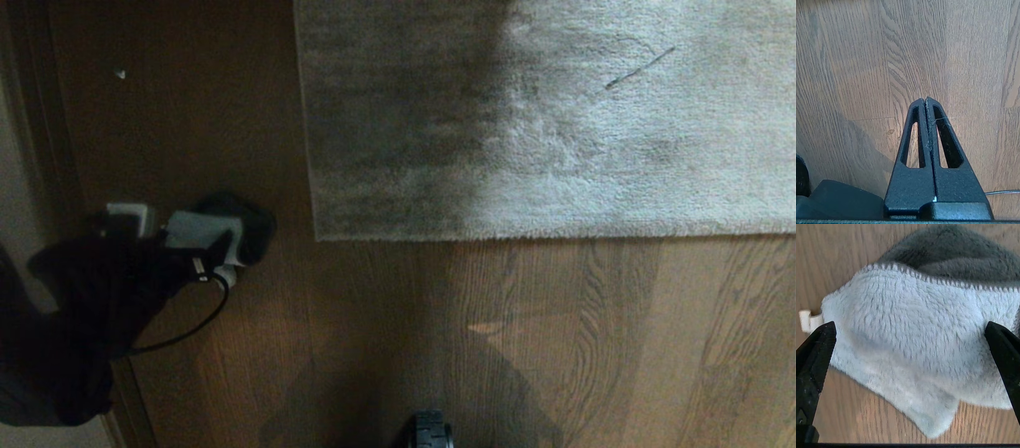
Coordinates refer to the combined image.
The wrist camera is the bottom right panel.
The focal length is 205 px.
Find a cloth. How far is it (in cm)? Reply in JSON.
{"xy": [913, 348], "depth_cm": 11.1}
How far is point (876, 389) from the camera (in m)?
0.184
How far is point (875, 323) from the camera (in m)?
0.111
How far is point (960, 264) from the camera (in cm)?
12.9
